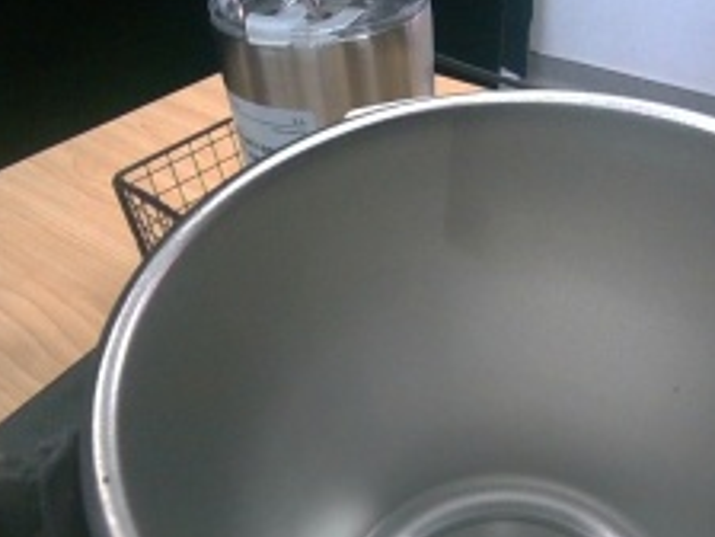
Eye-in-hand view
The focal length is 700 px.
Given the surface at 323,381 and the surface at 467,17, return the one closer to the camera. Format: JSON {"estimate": "surface at 323,381"}
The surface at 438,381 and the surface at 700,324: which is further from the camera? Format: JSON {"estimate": "surface at 438,381"}
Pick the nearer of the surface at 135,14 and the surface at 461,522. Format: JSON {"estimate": "surface at 461,522"}
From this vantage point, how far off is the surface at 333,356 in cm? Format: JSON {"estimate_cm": 10.4}
